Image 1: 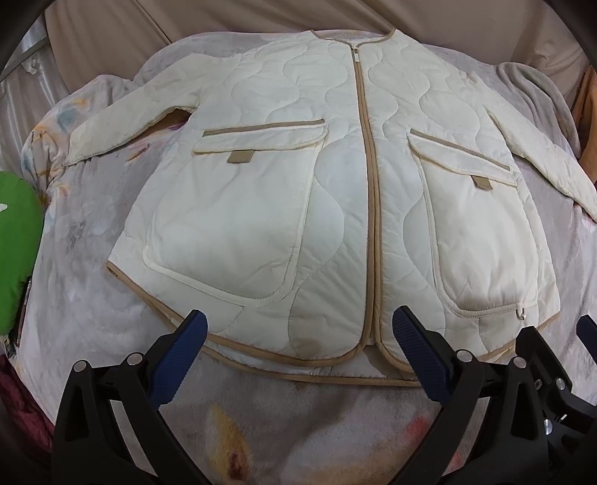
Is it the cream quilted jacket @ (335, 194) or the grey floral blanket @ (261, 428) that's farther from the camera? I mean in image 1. the cream quilted jacket
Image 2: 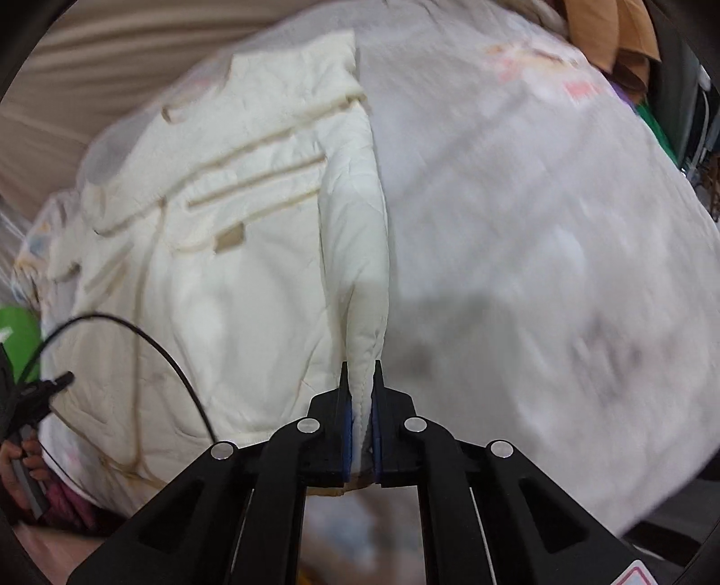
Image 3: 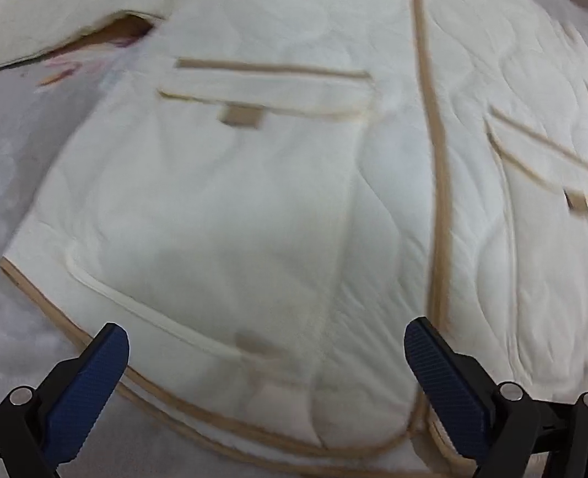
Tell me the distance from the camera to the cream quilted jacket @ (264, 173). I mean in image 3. 204 millimetres
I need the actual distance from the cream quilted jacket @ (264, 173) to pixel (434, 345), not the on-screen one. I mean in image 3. 143 millimetres
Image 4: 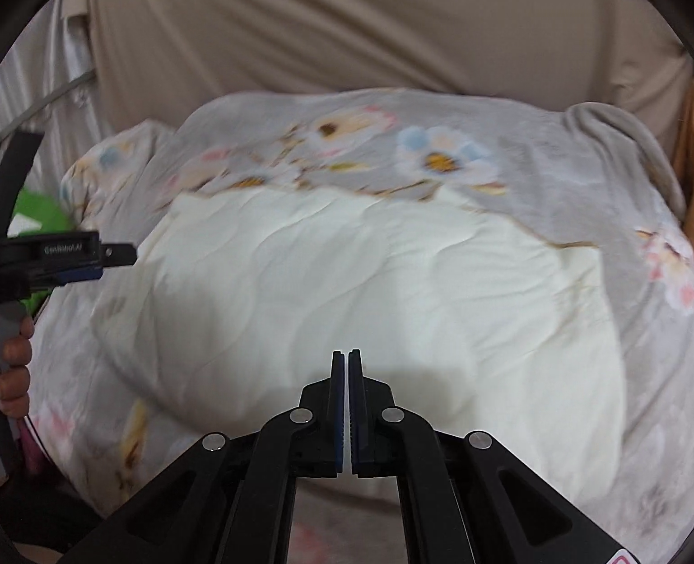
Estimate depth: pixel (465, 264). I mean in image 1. 164 millimetres
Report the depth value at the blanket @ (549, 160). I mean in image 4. 361 millimetres
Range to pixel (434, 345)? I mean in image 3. 96 millimetres
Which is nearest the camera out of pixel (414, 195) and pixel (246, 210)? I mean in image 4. pixel (246, 210)
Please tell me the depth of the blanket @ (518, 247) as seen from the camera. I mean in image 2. 159 millimetres
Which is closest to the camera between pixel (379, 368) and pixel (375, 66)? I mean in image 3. pixel (379, 368)
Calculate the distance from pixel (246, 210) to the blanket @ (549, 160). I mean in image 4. 484 millimetres
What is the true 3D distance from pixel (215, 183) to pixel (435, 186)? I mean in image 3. 142 millimetres
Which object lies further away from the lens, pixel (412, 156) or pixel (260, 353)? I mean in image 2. pixel (412, 156)
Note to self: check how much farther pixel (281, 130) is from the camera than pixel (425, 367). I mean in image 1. 180 millimetres
